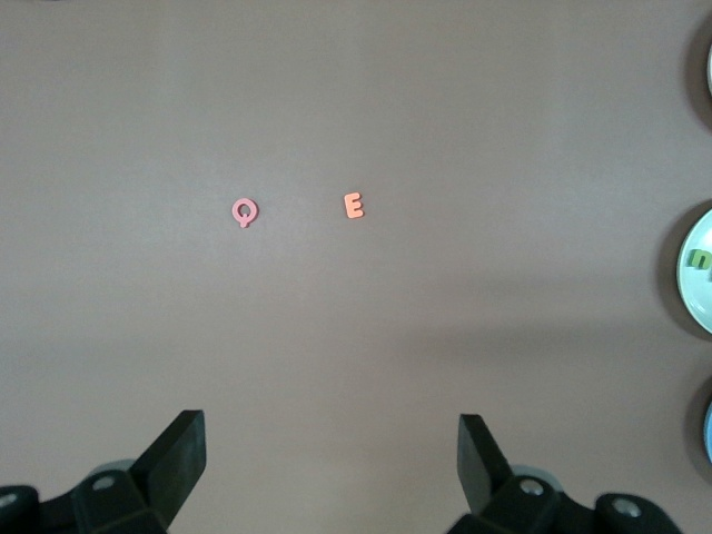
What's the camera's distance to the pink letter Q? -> The depth is 22.8 inches.
